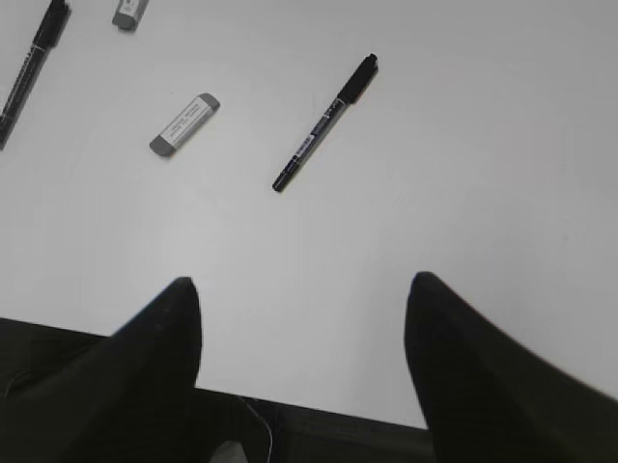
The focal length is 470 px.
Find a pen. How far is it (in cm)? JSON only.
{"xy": [351, 92], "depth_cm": 38.4}
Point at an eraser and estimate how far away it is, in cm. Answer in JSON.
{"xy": [168, 142], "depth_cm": 37.4}
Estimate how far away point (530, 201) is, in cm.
37.6
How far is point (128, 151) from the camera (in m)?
0.38
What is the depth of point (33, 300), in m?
0.36
